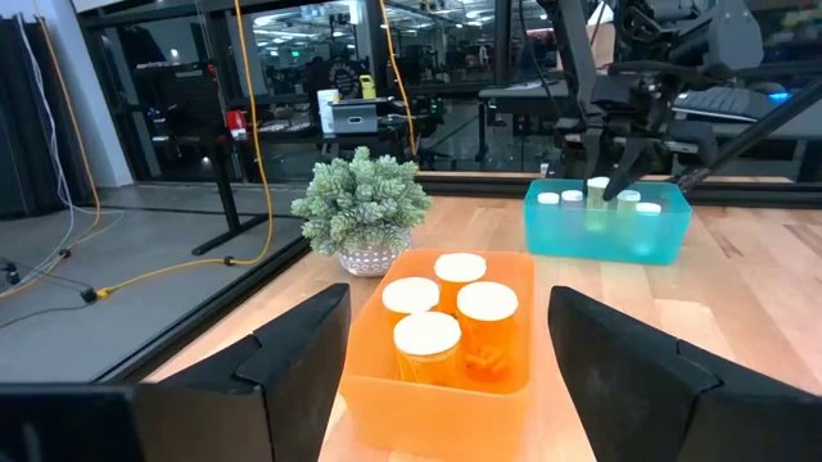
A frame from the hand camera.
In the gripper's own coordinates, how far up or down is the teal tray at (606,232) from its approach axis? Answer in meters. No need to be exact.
down 0.11
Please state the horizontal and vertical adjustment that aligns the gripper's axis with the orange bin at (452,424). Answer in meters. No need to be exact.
right 0.01, down 0.14
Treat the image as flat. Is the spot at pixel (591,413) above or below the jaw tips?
Below.
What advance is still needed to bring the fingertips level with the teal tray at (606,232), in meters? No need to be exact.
0.36
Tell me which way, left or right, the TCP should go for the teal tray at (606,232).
right
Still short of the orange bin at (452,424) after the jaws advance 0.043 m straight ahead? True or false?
True.
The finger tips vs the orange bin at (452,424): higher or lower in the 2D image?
Higher.
